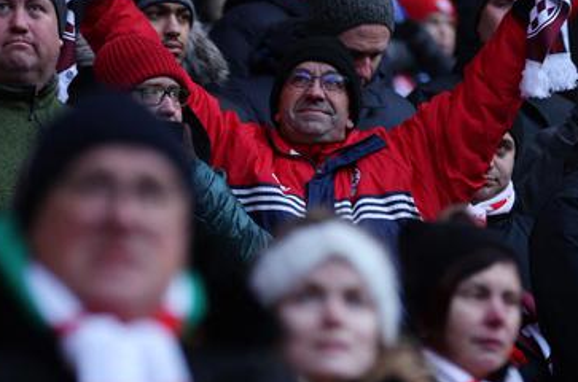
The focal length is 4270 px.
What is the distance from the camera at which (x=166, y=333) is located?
26.6ft

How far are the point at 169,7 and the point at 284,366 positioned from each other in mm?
7731

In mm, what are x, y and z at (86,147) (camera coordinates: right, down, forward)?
(-387, -84, 8174)

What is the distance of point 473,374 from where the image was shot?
11.5 m

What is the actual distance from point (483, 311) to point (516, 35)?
12.6 feet

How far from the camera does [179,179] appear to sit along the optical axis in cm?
831

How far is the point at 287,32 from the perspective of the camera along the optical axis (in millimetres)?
17250

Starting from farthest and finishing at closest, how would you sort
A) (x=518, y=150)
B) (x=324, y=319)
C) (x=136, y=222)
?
(x=518, y=150)
(x=324, y=319)
(x=136, y=222)

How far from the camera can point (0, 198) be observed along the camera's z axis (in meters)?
13.0

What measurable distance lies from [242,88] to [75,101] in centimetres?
197

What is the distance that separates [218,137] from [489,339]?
3.57 m

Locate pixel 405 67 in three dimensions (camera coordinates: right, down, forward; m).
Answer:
(0.58, -0.61, 21.26)

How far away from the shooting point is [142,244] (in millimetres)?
8119

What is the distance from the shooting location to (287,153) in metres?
15.0

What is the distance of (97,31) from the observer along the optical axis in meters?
15.4

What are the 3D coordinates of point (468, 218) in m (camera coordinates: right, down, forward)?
(0.52, 0.08, 12.25)

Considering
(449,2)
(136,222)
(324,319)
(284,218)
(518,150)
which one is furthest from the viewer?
(449,2)

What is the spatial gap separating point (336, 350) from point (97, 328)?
6.05 feet

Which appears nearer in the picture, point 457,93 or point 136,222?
point 136,222

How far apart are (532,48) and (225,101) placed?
181 centimetres

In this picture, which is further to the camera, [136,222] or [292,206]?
[292,206]

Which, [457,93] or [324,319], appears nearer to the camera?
[324,319]

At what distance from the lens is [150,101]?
1421cm
